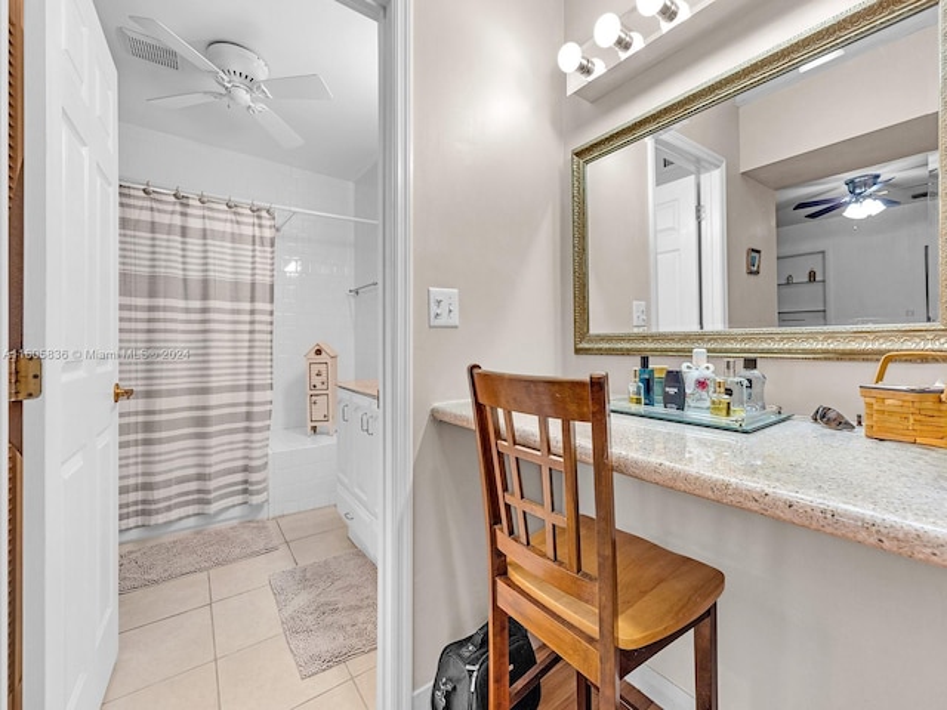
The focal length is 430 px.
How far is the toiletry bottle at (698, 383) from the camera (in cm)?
108.1
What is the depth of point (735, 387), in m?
1.043
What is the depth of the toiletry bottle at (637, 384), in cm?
121.5
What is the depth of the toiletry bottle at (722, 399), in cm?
100.5
